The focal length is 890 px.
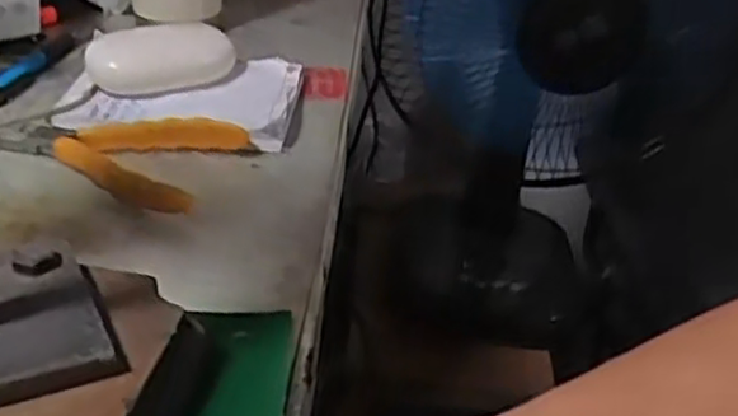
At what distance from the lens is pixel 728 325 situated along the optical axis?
0.377m

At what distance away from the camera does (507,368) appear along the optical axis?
2.968 ft

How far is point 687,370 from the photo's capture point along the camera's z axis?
1.137 feet

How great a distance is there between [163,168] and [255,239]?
0.087 meters

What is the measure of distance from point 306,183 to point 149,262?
0.112m

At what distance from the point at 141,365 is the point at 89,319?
0.026 m

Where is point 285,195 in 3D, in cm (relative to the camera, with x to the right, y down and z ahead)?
(-4.7, -0.7, 49.7)

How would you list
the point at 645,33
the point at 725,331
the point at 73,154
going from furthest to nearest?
the point at 645,33
the point at 73,154
the point at 725,331

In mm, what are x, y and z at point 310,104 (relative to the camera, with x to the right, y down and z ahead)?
(-38, -67, 582)

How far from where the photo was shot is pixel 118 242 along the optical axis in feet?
1.459

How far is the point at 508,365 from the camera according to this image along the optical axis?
35.67 inches

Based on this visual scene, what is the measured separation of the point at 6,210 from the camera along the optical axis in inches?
18.10

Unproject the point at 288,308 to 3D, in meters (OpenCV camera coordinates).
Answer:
(-0.036, 0.046, 0.406)

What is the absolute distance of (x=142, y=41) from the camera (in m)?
0.565

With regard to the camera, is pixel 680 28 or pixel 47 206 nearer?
pixel 47 206

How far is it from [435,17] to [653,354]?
0.454 m

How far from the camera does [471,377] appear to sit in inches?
35.41

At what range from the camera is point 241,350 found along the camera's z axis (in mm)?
378

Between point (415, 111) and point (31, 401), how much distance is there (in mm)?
547

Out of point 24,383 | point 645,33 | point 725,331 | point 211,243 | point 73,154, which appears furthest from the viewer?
point 645,33

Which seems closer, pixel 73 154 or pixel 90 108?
pixel 73 154

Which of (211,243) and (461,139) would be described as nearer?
(211,243)

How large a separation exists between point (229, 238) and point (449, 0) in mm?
379
